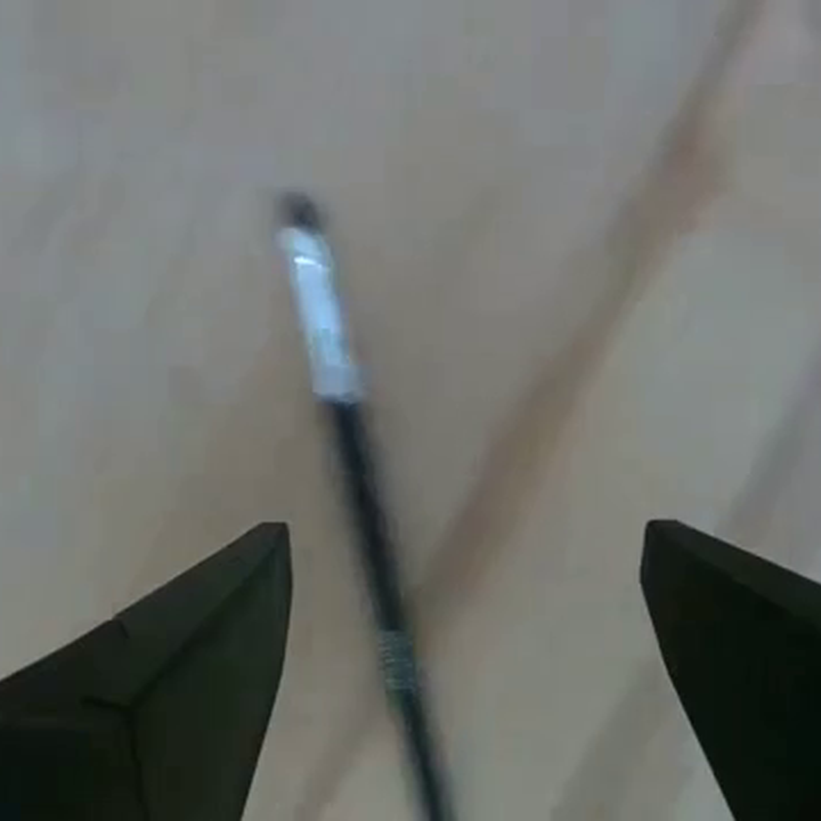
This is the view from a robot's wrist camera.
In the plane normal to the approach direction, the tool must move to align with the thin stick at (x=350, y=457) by 18 mm to the left and 2 mm up.
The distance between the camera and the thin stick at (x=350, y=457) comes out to 136 mm.
